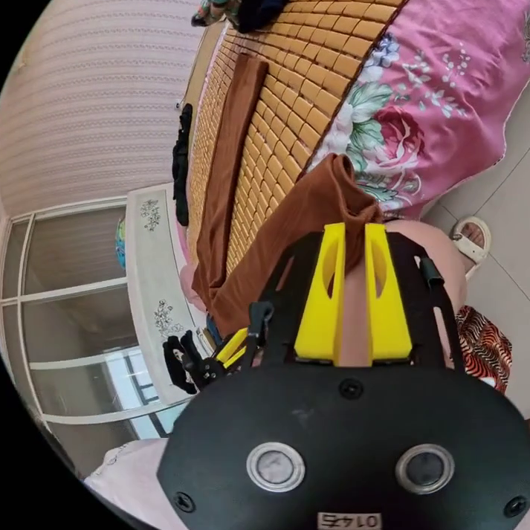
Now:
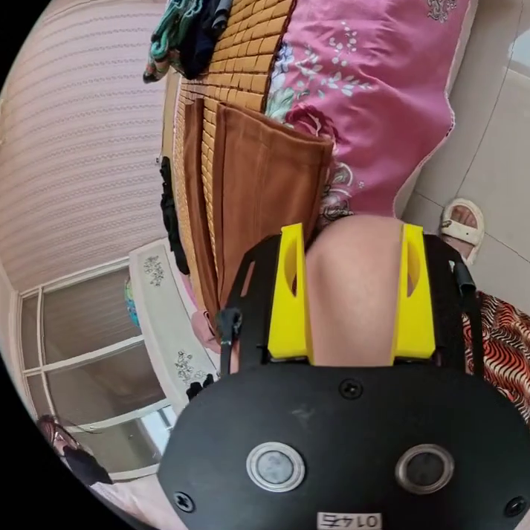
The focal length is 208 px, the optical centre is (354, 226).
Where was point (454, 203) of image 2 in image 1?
[468, 219]
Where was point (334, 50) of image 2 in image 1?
[446, 67]
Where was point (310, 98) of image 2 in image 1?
[408, 105]
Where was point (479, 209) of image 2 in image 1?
[490, 231]
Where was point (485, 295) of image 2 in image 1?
[476, 312]
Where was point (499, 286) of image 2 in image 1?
[490, 307]
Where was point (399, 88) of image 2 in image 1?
[481, 117]
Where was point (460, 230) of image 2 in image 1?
[468, 246]
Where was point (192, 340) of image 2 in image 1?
[177, 293]
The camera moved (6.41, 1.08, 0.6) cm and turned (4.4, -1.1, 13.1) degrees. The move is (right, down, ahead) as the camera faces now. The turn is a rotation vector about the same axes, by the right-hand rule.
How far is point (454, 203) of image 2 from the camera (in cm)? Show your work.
Match in image 1: (468, 219)
Lens distortion: too large to triangulate
Estimated depth ≈ 52.8 cm
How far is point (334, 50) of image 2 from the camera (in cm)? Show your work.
Match in image 1: (446, 67)
Lens distortion: too large to triangulate
Estimated depth ≈ 13.7 cm
